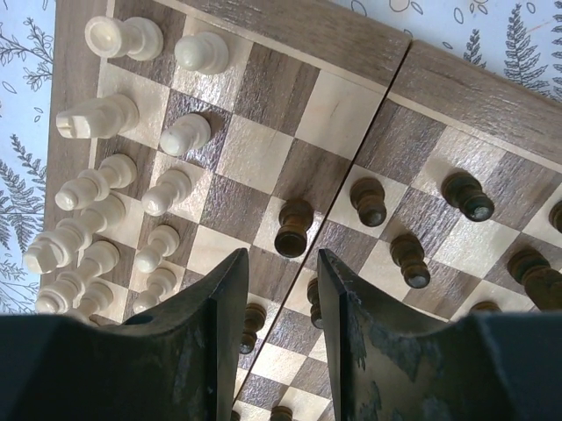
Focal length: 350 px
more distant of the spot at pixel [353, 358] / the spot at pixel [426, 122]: the spot at pixel [426, 122]
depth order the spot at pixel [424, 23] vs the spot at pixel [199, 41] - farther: the spot at pixel [424, 23]
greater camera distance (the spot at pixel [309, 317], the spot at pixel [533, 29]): the spot at pixel [309, 317]
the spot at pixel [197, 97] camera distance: 15 centimeters
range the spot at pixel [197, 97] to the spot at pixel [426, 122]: 10 centimeters
